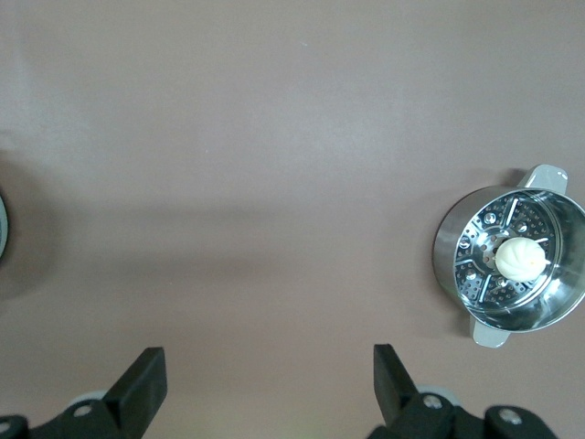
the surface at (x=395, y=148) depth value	59.7 cm.
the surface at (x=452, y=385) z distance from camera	67.5 cm.
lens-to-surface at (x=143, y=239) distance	61.0 cm.
